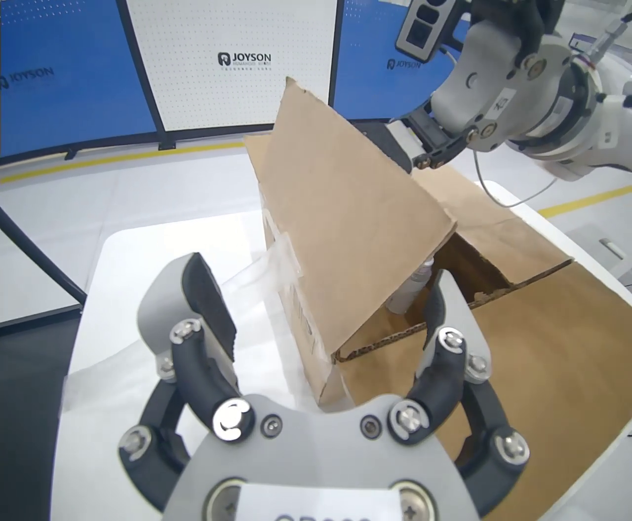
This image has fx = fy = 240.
- pixel (236, 184) z distance from camera: 1.71 m
- pixel (342, 81) distance from lens: 2.16 m
- pixel (143, 100) camera range: 1.69 m
